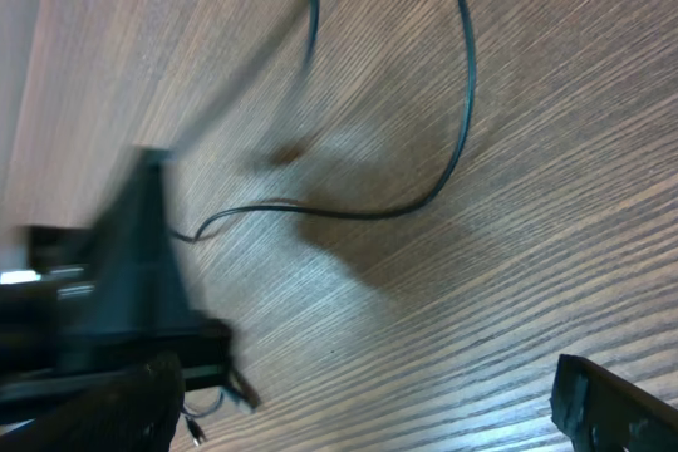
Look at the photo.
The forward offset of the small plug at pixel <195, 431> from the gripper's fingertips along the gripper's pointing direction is 23 cm.
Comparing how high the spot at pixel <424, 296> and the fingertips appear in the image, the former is higher.
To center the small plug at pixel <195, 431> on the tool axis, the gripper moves 19 cm to the left and 31 cm down.
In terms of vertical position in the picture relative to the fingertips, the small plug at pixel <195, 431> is further down.
